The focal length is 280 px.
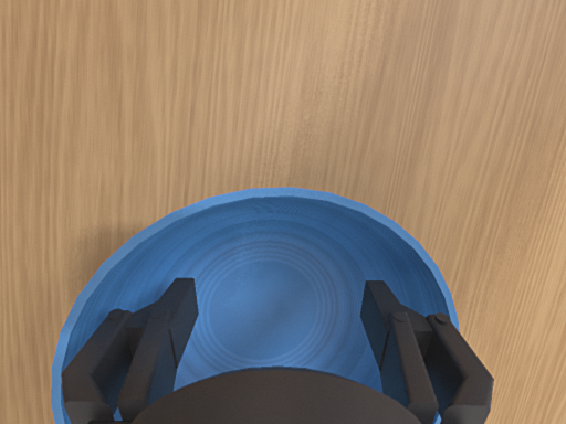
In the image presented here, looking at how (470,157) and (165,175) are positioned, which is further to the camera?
(470,157)

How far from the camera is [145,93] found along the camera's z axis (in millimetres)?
138

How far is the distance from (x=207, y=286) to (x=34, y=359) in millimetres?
101

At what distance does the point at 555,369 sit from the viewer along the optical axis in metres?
0.213

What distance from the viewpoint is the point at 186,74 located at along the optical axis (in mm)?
139

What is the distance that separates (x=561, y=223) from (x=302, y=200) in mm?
193

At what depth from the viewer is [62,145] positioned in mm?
137

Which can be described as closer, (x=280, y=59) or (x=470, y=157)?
(x=280, y=59)

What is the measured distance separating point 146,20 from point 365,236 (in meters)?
0.143

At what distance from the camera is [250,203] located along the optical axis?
119 mm

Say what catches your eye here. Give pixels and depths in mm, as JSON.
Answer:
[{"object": "bowl", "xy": [263, 284], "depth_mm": 161}]

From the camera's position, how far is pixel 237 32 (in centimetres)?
13.9

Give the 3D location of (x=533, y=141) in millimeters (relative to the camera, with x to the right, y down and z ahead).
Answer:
(154, -43, 175)

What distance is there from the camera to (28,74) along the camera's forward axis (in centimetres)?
13.0

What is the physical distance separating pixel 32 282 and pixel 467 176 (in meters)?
0.249

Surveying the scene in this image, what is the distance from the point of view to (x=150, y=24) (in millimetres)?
133

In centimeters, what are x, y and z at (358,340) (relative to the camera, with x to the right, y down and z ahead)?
(4.3, 7.4, 16.3)
